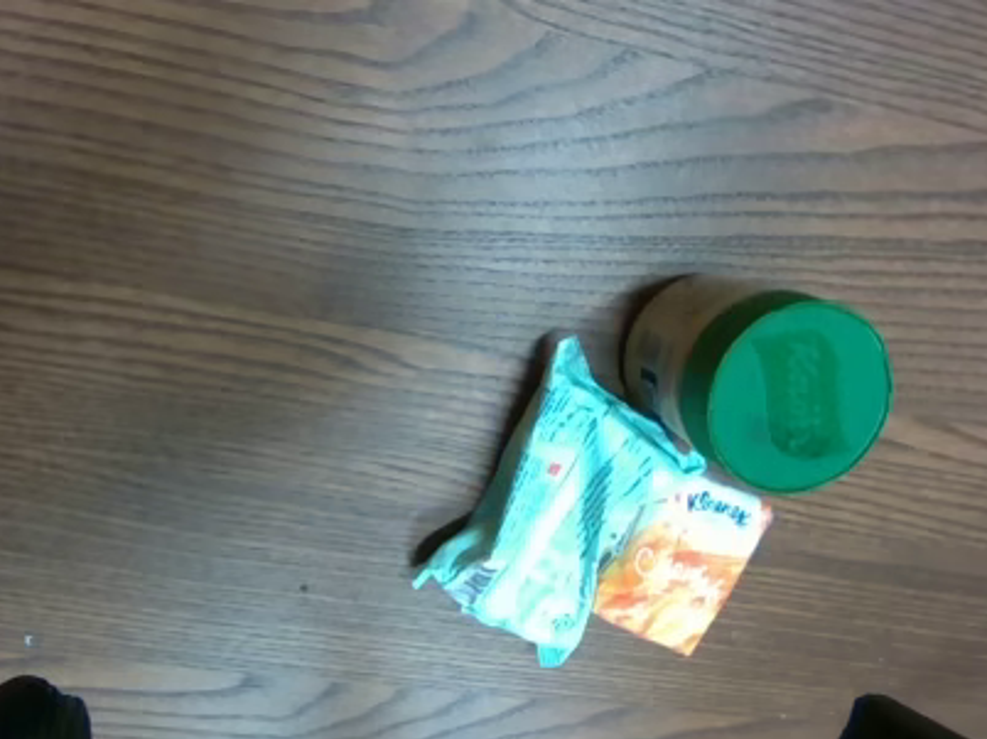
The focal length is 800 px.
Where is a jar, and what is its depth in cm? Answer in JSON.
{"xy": [754, 367], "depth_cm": 25.3}
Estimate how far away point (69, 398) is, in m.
0.311
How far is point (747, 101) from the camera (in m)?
0.311
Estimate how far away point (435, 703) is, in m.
0.373
